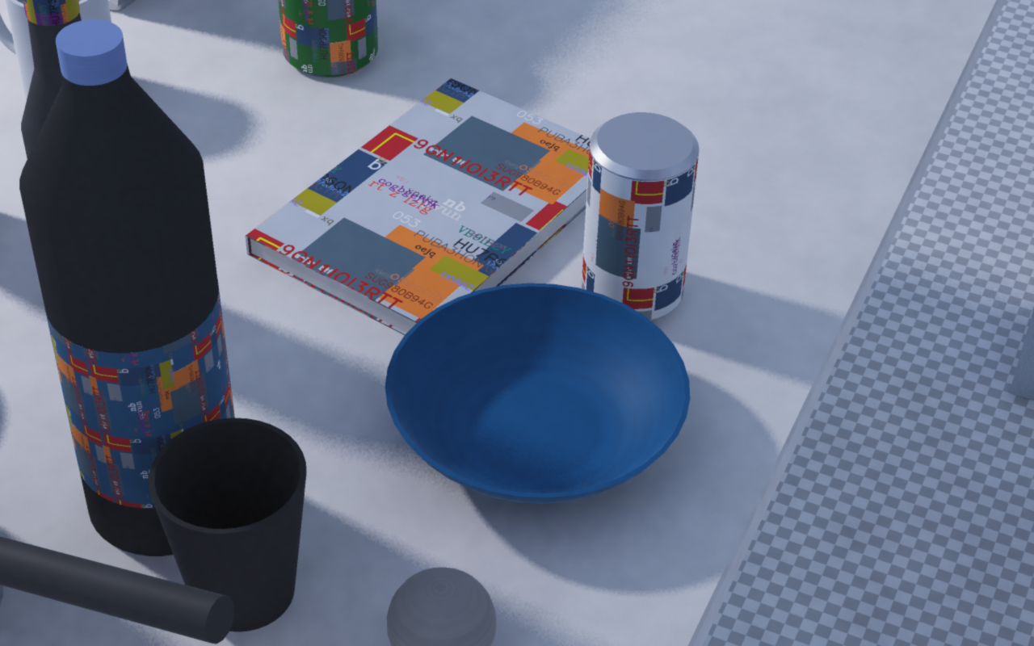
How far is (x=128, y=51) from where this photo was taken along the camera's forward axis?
1.357 meters

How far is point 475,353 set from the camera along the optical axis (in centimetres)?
110.0

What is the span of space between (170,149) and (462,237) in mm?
351

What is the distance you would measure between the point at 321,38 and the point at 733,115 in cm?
30.5

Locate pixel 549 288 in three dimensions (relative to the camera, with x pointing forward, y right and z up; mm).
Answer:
(1108, 20, 21)

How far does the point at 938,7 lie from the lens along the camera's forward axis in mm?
1424

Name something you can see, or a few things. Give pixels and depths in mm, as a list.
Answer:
- cup (233, 494): 972 mm
- bottle (123, 279): 860 mm

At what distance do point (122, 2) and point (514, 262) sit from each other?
426 millimetres

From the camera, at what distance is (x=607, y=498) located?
1034 mm

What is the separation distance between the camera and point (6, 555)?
835 millimetres

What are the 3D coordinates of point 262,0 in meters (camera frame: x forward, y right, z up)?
(1.412, -0.199, 0.253)

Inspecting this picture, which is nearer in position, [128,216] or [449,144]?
[128,216]

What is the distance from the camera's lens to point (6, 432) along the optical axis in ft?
3.489

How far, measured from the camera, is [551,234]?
1204 mm

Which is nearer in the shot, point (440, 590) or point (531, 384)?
point (440, 590)

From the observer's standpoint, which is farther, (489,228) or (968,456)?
(968,456)

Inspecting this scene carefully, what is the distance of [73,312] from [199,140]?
41.7cm

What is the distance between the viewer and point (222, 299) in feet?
3.783
